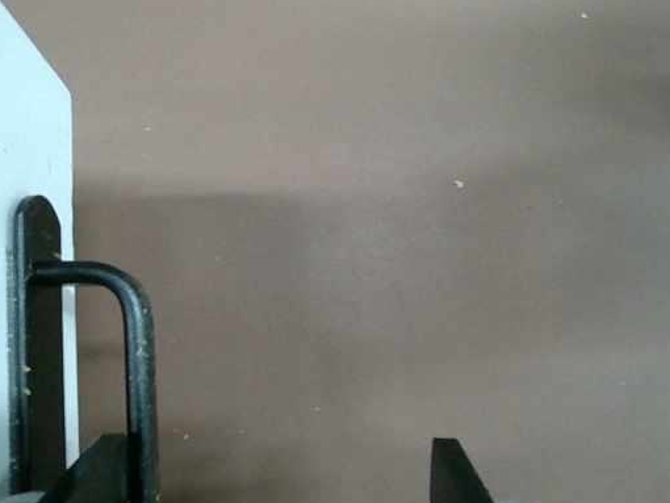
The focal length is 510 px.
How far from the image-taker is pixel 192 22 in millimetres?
326

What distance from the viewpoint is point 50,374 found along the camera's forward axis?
0.145 meters

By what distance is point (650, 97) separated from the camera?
0.357 meters

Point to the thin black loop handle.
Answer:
[137, 388]

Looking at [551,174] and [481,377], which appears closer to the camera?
[481,377]

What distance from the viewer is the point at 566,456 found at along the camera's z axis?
12.29 inches

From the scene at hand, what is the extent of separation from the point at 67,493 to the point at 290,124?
25.4 cm

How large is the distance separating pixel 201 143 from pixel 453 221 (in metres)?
0.165

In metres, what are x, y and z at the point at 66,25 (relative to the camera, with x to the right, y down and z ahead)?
(-0.168, -0.141, 0.315)

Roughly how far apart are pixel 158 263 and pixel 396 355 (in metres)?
0.153

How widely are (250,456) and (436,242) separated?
17.2 centimetres

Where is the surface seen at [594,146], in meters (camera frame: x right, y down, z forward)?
(0.172, -0.069, 0.346)

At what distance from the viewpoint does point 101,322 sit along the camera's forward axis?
0.953ft

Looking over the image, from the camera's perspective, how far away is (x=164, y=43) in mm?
321

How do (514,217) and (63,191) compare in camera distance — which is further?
(514,217)

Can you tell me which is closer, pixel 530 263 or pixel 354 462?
pixel 354 462

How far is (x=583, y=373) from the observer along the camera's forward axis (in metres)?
0.322

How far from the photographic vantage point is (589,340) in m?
0.325
